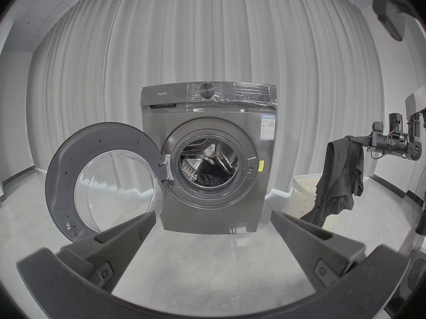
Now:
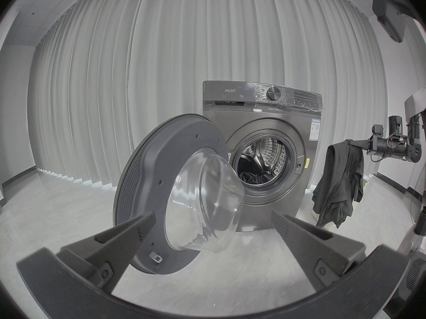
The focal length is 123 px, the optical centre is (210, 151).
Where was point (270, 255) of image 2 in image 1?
[222, 262]
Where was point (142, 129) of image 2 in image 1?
hidden
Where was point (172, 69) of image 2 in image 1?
[139, 75]
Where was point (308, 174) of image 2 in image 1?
[265, 178]
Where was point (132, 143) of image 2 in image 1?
hidden
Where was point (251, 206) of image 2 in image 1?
[201, 209]
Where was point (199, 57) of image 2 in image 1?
[165, 61]
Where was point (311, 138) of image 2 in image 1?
[262, 137]
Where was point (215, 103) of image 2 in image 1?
[150, 107]
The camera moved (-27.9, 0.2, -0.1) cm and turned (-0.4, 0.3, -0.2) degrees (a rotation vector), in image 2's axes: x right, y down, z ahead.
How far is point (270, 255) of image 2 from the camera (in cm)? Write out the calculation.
Same point in image 1: (222, 262)
Lens distortion: too large to triangulate
Estimated depth ≈ 51.0 cm
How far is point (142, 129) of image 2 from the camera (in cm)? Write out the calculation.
Same point in image 1: hidden, so can't triangulate
Estimated depth ≈ 92.0 cm
